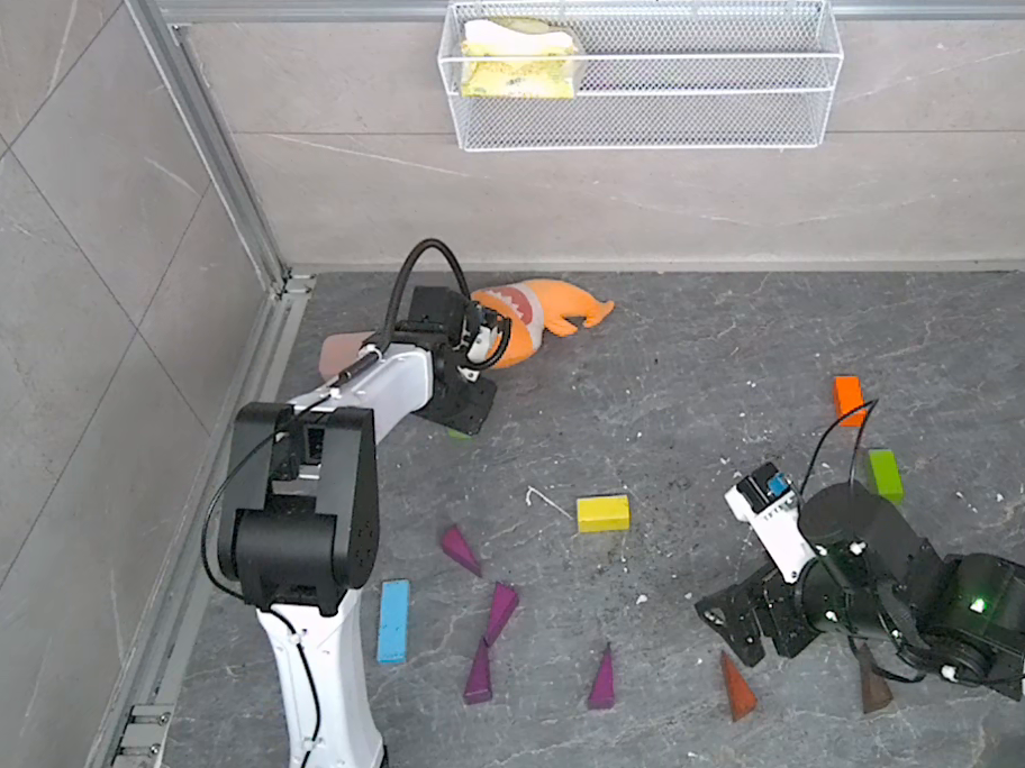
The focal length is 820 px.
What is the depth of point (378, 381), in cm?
66.4
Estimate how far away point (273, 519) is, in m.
0.56
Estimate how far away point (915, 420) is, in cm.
106.4
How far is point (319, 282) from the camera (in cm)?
123.3
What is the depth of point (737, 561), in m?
0.94
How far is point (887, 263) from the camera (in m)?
1.27
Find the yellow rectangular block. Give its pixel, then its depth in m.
(614, 514), 0.951 m
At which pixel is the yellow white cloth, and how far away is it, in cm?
(502, 57), 88.4 cm
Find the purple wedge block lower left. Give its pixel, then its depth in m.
(479, 688), 0.827 m
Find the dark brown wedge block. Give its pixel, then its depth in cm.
(877, 691), 82.0 cm
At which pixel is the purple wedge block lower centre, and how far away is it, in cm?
(604, 687), 83.2 cm
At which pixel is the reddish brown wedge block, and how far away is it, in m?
(742, 697), 0.824 m
